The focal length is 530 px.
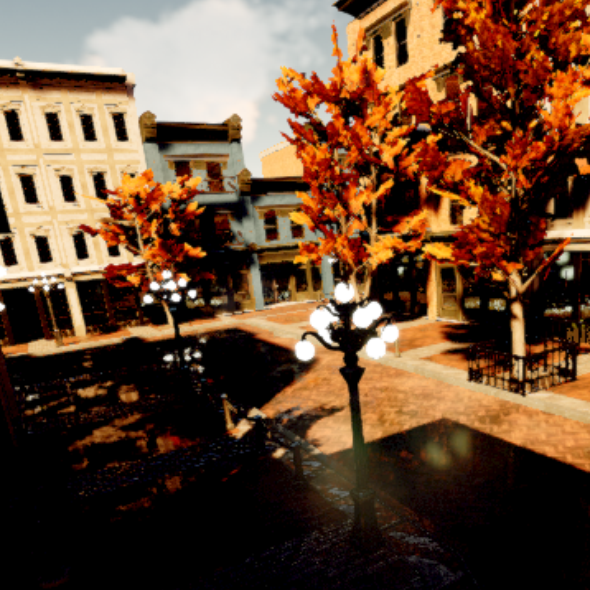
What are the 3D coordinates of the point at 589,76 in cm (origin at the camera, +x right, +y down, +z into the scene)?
(639, -464, 1156)

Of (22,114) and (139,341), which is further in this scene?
(22,114)

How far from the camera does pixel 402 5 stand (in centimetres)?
2423

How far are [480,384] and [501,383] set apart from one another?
582mm

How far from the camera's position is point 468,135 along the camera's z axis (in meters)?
13.9

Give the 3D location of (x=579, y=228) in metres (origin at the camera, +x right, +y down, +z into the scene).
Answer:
(9.76, -2.26, 17.56)

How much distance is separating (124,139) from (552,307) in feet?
81.0

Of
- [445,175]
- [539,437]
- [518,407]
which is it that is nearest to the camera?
[539,437]

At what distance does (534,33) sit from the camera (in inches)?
440

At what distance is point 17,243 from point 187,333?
982 cm

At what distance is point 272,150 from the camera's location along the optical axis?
41.8 metres

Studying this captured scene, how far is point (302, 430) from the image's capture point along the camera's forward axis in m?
12.3

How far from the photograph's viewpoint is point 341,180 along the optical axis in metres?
21.1

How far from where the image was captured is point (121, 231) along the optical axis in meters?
30.7

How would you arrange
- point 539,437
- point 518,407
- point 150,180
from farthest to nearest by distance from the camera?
point 150,180 → point 518,407 → point 539,437

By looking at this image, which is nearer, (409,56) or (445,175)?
(445,175)

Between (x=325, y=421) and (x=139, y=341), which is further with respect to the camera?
(x=139, y=341)

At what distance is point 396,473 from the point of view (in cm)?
937

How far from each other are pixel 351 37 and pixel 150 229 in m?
13.9

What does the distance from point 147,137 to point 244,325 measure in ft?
37.8

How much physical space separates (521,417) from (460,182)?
593 centimetres

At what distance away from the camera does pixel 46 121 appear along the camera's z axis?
3088 centimetres

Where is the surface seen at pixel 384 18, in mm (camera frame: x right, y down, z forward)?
(4220, -12034, 25511)
